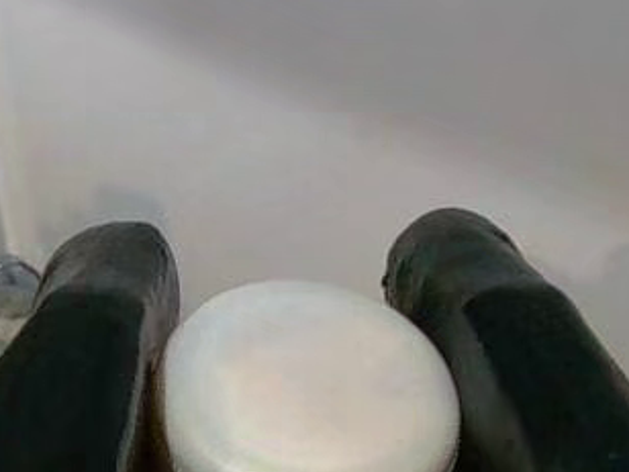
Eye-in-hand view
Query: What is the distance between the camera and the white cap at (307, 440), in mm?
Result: 68 mm
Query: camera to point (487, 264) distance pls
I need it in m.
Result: 0.081 m
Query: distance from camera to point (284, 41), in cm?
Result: 30.4 cm
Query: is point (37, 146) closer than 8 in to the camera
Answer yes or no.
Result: no
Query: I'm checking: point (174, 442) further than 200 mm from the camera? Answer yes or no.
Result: no
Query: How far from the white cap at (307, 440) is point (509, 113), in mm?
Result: 208 mm
